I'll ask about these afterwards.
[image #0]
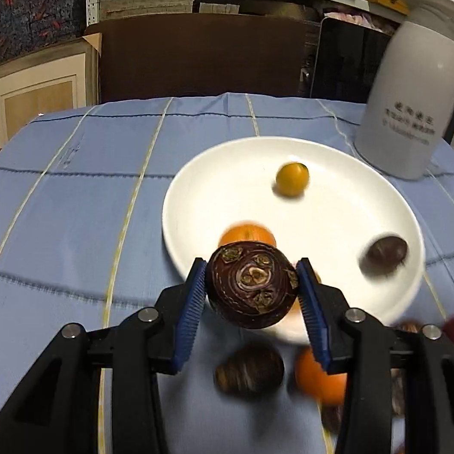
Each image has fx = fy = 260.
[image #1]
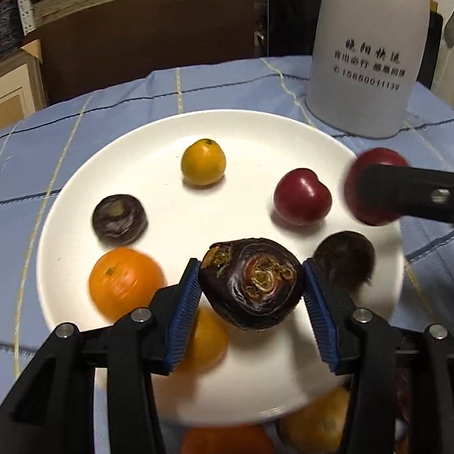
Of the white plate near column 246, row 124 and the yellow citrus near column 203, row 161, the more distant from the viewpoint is the white plate.
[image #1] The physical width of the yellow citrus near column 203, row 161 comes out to 1.4 inches.
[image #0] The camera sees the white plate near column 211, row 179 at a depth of 11.2 inches.
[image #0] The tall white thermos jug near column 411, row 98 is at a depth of 11.6 inches.
